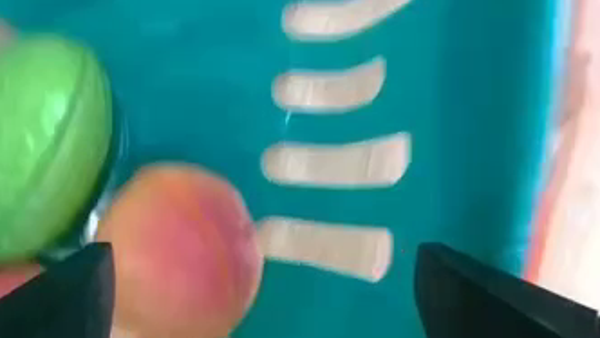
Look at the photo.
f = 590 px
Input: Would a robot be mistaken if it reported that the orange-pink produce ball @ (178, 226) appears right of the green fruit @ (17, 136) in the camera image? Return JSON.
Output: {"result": "no"}
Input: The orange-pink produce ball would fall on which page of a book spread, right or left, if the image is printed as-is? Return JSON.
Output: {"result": "left"}
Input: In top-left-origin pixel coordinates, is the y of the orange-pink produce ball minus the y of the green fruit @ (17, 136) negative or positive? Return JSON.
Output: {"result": "positive"}
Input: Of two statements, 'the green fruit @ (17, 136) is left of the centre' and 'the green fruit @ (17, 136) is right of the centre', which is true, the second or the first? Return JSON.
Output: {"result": "the first"}
